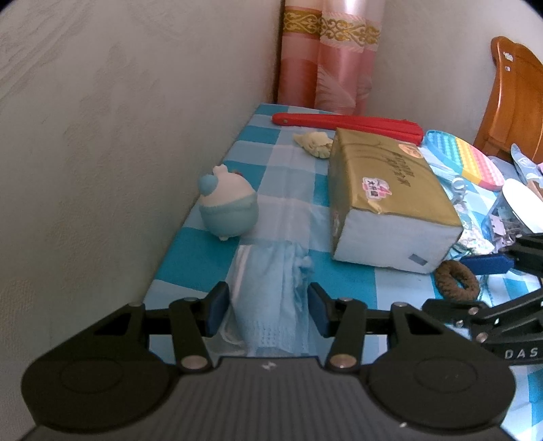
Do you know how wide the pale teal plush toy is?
0.043 m
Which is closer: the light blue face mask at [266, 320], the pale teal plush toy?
the light blue face mask
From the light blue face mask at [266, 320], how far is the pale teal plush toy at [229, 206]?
0.090 m
